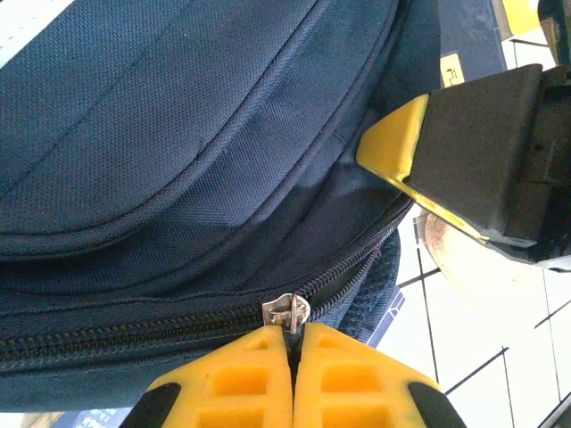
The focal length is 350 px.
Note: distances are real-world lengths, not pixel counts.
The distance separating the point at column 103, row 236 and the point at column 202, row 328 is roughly 0.043 meters.
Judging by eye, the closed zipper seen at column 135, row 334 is 0.099 meters from the camera.
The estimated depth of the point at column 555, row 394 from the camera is 0.383 meters.
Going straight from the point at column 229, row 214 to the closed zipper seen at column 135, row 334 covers 0.053 meters.
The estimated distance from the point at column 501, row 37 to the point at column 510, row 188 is 0.304 meters.
